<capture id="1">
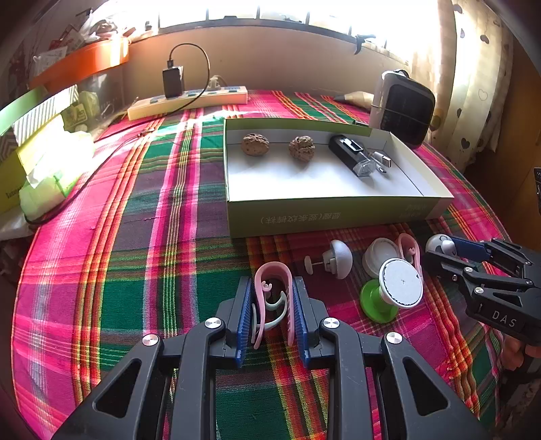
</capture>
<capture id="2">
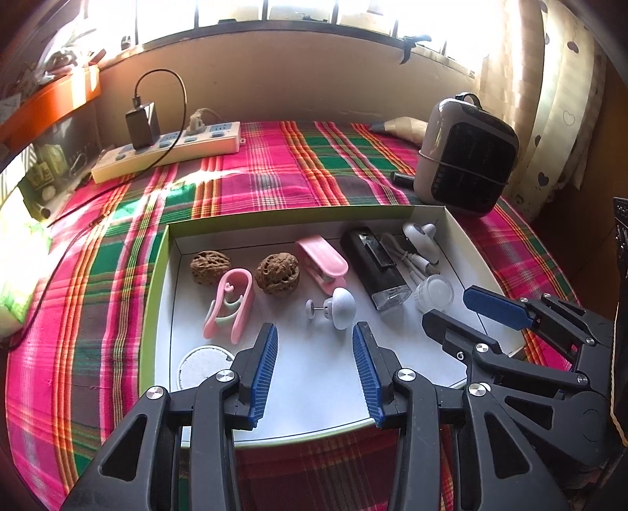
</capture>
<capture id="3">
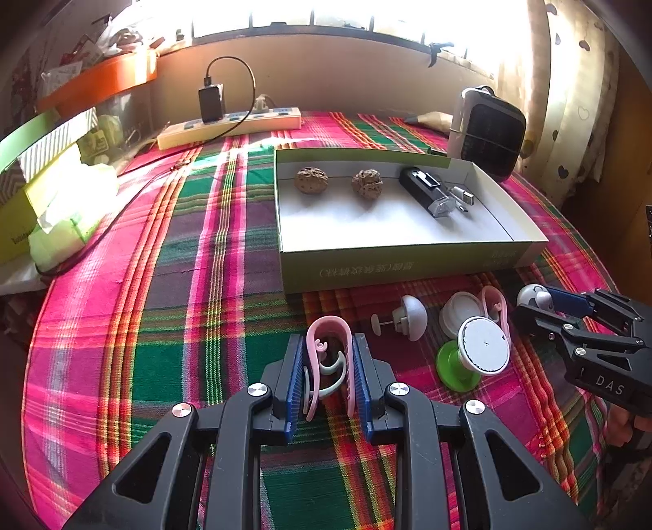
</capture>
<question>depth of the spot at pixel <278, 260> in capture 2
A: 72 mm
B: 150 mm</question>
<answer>B</answer>
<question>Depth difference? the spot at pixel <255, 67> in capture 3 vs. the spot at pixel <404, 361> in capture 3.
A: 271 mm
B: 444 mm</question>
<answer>A</answer>
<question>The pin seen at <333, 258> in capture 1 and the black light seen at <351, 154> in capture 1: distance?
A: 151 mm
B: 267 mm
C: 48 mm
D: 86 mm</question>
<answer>A</answer>
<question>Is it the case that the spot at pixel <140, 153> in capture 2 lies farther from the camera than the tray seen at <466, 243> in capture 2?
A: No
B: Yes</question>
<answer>B</answer>
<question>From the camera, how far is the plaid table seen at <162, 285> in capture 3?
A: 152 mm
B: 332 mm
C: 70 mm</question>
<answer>A</answer>
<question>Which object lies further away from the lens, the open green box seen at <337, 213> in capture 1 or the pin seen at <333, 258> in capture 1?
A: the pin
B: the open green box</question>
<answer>B</answer>
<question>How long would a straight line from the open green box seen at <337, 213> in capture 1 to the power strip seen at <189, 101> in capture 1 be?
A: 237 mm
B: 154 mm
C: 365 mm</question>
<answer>C</answer>
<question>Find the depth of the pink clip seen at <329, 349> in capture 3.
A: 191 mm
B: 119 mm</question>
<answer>B</answer>
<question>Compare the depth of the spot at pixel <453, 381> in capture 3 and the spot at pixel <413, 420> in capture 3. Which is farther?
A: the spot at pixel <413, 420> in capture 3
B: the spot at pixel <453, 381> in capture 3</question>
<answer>B</answer>
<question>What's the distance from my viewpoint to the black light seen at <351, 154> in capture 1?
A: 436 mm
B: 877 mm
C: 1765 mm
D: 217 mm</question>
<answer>D</answer>
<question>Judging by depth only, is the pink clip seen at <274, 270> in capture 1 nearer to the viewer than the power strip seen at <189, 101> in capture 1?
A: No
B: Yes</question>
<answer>B</answer>
